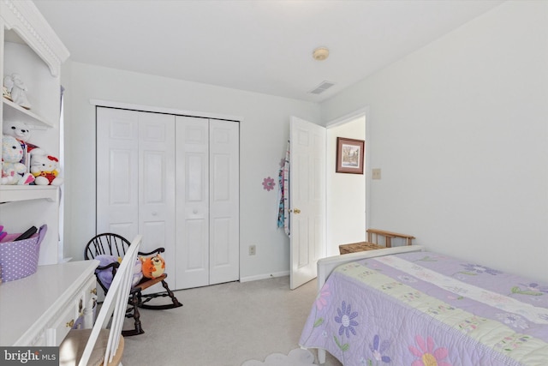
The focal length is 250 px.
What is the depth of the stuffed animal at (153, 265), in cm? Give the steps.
Edge pixels: (141, 266), (165, 266)
Physical size ≈ 21.7 cm
Size in pixels = 165 - 141 = 24 px
Distance from the camera = focal length * physical size / size in pixels = 250 * 21.7 / 24 = 226.0 cm
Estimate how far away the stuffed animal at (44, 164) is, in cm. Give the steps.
Edge pixels: (39, 147), (39, 185)
Physical size ≈ 19.6 cm
Size in pixels = 185 - 147 = 38 px
Distance from the camera = focal length * physical size / size in pixels = 250 * 19.6 / 38 = 128.9 cm
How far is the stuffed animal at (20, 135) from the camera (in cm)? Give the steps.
Edge pixels: (6, 122), (37, 147)
Physical size ≈ 20.6 cm
Size in pixels = sqrt((37 - 6)^2 + (147 - 122)^2) = 40 px
Distance from the camera = focal length * physical size / size in pixels = 250 * 20.6 / 40 = 128.8 cm
